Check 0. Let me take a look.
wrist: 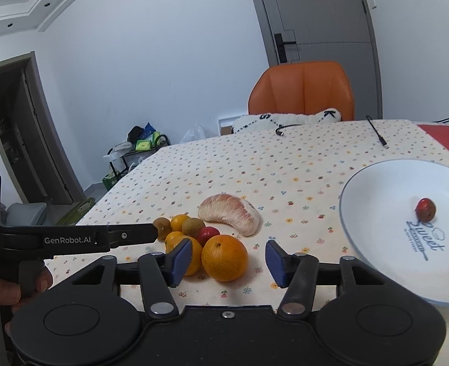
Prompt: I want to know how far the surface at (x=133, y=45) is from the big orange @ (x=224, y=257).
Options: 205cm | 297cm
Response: 205cm

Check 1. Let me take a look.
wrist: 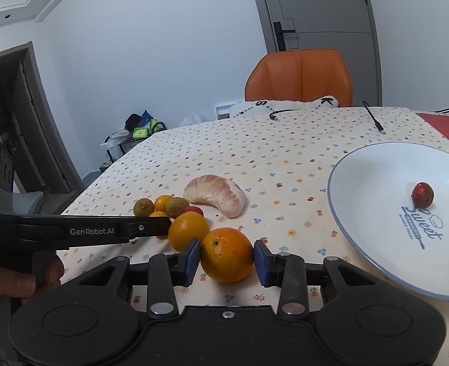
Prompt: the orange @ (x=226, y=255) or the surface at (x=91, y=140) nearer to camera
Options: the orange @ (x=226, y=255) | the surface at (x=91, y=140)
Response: the orange @ (x=226, y=255)

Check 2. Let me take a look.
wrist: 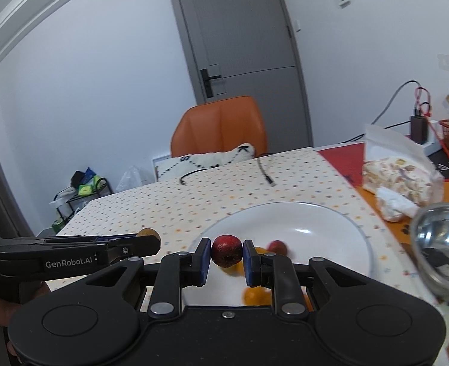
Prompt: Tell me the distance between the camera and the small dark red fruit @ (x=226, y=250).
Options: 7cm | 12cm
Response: 12cm

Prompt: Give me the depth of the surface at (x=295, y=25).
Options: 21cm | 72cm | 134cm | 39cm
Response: 134cm

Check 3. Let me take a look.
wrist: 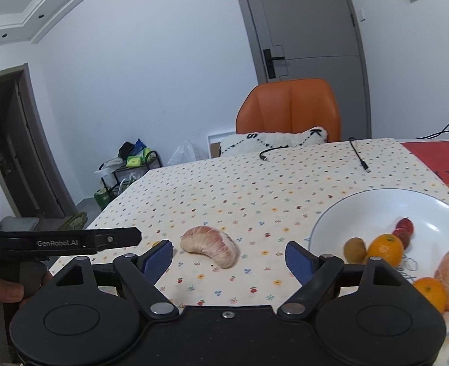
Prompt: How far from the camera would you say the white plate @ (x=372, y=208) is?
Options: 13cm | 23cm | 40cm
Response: 23cm

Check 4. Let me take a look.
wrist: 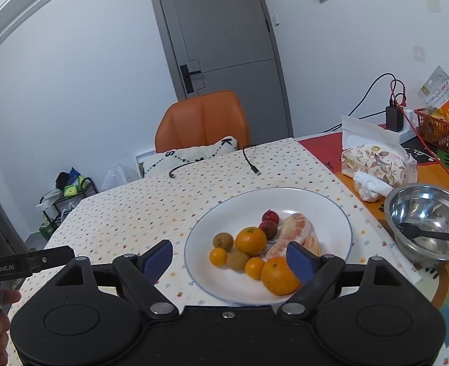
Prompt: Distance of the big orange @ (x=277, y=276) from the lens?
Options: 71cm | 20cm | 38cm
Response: 20cm

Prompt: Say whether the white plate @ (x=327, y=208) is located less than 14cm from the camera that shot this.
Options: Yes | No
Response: No

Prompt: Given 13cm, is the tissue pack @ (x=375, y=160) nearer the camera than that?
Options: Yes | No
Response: No

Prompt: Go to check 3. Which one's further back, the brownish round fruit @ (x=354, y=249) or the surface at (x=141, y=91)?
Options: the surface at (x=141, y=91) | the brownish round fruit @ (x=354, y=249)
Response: the surface at (x=141, y=91)

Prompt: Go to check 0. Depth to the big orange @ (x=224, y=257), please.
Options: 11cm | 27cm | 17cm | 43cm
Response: 17cm

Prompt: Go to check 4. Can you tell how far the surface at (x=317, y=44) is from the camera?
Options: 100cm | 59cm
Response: 100cm

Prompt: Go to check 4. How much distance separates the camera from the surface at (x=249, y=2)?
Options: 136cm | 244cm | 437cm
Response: 136cm

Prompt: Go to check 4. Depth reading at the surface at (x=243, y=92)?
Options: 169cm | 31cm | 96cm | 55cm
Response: 169cm

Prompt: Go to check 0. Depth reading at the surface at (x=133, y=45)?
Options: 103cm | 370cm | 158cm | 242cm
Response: 158cm

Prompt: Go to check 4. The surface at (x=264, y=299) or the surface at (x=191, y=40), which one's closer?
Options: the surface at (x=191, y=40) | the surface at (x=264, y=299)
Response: the surface at (x=264, y=299)

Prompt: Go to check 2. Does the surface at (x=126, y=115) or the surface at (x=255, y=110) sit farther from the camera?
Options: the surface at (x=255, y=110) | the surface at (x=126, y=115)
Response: the surface at (x=126, y=115)

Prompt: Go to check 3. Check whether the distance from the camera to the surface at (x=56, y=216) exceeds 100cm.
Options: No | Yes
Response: Yes

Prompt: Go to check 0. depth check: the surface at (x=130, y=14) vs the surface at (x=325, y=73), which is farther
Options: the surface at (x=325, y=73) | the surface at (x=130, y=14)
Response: the surface at (x=130, y=14)

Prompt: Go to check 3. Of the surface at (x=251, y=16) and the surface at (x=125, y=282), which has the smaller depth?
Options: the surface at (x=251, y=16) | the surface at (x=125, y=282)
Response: the surface at (x=125, y=282)

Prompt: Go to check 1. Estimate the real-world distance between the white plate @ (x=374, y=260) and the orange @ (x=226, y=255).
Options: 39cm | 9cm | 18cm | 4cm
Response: 9cm

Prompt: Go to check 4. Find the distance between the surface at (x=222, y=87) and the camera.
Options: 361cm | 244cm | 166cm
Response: 166cm

